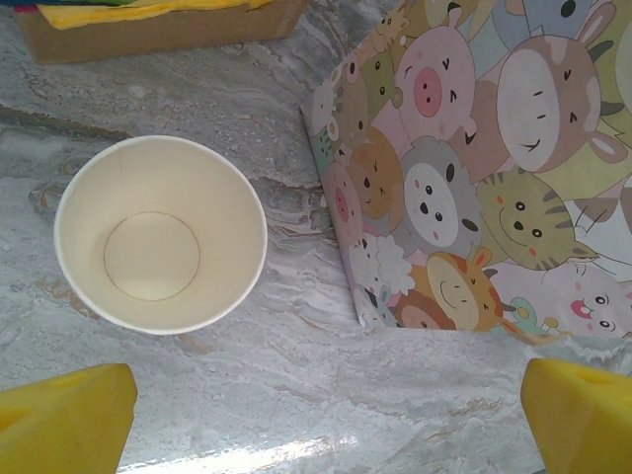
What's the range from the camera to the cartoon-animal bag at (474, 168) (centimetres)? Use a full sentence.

The cartoon-animal bag at (474, 168) appears at a camera distance of 19.8 cm.

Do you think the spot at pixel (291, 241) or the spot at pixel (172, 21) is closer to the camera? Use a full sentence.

For the spot at pixel (291, 241) versus the spot at pixel (172, 21), closer to the camera is the spot at pixel (172, 21).

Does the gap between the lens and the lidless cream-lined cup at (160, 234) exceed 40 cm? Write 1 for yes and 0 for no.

0

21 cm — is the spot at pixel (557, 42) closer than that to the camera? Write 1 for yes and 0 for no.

1

